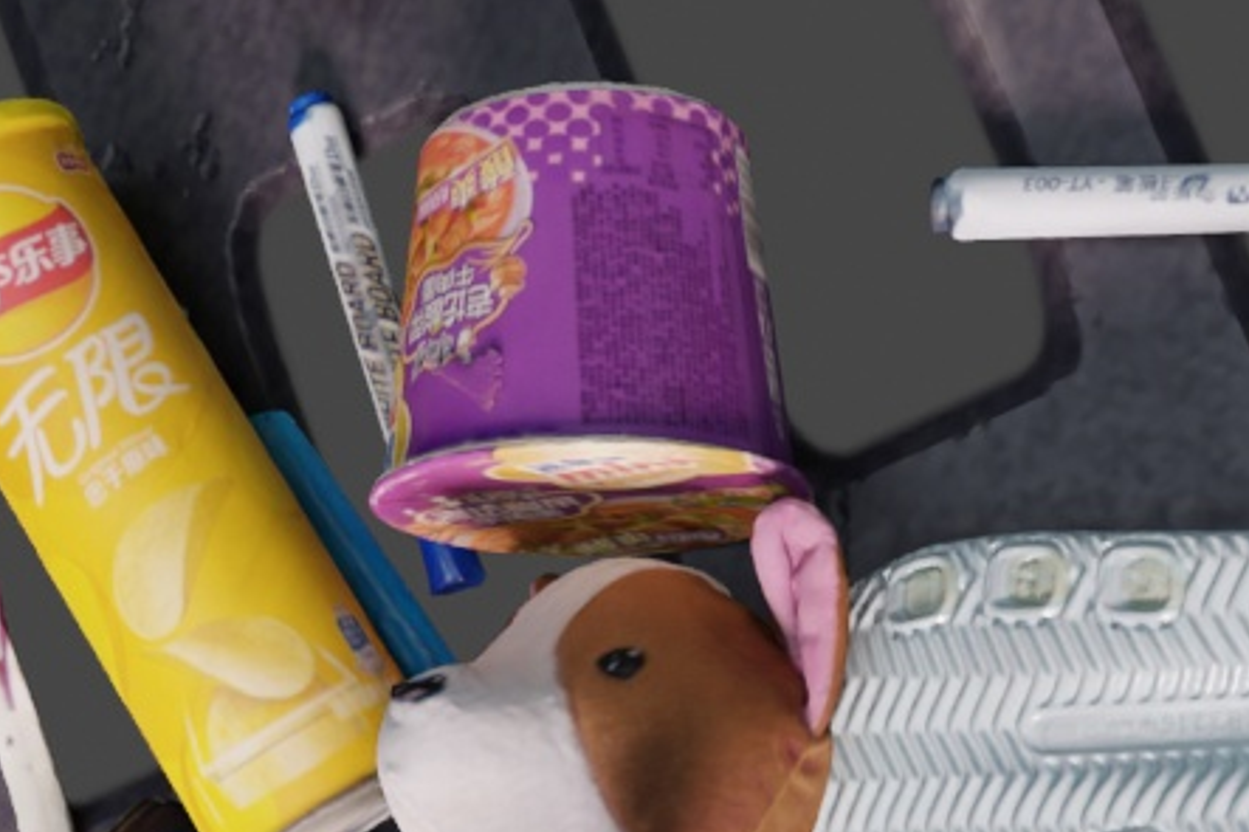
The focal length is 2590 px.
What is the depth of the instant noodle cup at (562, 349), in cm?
65.3
